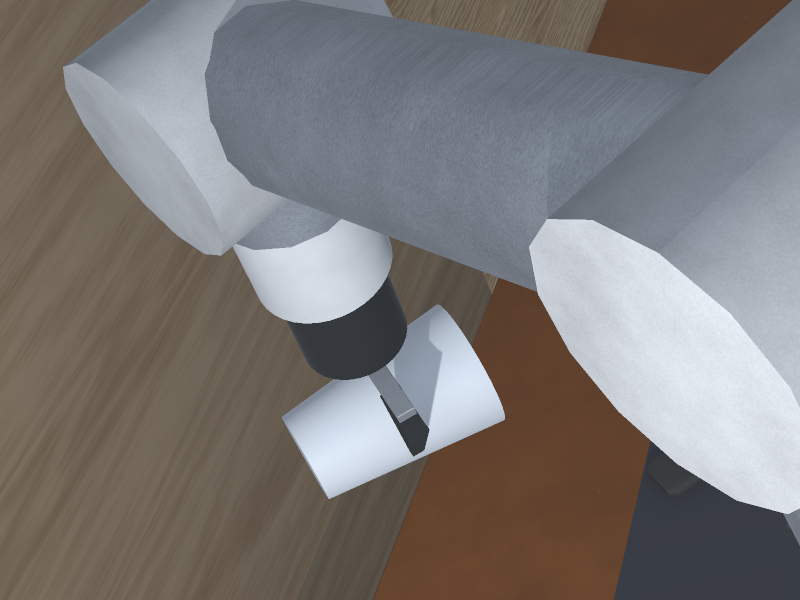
### I'd like the distance from the camera to the cup at (363,425). Use mm. Tell me briefly.
It's about 946 millimeters away.

### How far does the spot at (280,238) sit from the cup at (363,425), in mm? Tell me briefly.
I'd say 182 millimeters.

### What's the distance to the spot at (310,588) from the camera position, in mm? Tell me briefly.
1524 millimeters, roughly.

